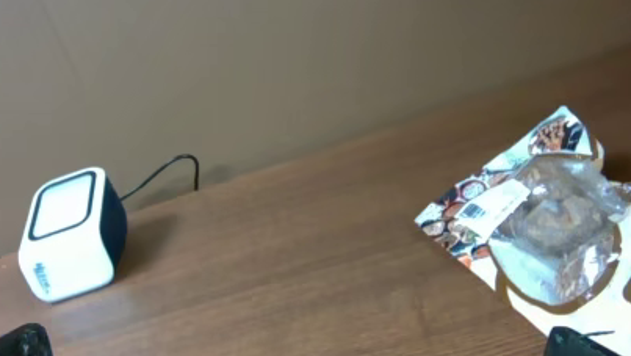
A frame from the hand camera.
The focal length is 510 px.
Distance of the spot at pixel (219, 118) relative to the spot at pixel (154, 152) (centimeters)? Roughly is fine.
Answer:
10 centimeters
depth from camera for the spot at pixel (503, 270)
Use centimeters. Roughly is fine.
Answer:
35 centimeters
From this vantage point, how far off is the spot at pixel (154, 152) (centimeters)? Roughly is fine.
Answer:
64 centimeters
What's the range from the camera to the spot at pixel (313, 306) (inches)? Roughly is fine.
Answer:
15 inches
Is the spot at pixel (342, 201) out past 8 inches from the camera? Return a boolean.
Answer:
true
